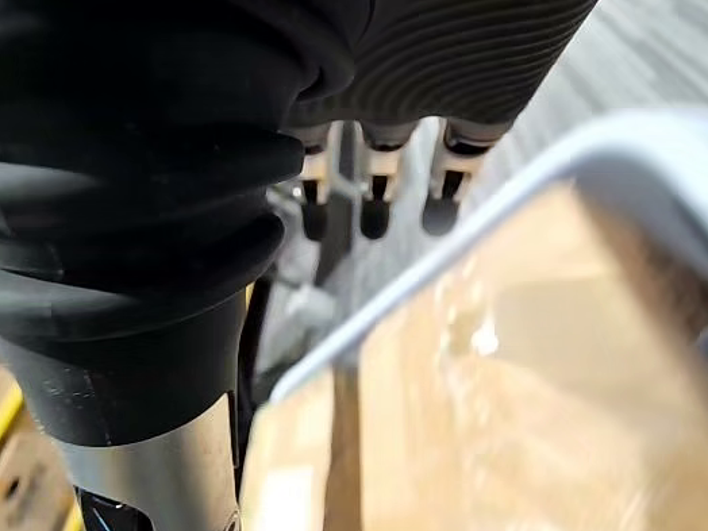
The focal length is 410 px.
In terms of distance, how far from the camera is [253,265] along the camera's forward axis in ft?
0.227

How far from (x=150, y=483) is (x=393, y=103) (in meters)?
0.095

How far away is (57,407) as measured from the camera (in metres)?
0.067

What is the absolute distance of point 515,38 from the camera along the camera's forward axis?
0.077m

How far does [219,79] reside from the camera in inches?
2.09

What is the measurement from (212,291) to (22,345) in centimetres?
3.1

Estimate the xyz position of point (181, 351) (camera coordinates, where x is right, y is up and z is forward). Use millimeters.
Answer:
(-31, -16, 70)

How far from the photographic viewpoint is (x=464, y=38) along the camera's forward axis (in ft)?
0.249

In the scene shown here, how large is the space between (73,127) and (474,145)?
100 millimetres

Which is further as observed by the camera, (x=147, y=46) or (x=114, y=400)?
(x=114, y=400)

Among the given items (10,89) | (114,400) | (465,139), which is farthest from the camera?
(465,139)

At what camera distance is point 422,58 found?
8.0 cm

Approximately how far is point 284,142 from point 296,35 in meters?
0.015

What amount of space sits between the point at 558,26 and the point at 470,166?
0.056 m

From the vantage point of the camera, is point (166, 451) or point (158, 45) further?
point (166, 451)

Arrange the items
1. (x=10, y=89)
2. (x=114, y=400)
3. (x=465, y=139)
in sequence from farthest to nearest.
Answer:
(x=465, y=139), (x=114, y=400), (x=10, y=89)

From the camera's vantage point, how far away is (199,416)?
3.14 inches

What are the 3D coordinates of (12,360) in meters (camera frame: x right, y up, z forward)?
(-0.056, -0.016, 0.063)

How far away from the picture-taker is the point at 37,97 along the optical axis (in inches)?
1.74

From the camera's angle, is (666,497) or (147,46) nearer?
(147,46)

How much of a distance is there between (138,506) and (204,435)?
2.0 cm

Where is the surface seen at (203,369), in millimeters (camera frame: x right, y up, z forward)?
(-29, -20, 75)

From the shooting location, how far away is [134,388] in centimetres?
6.9
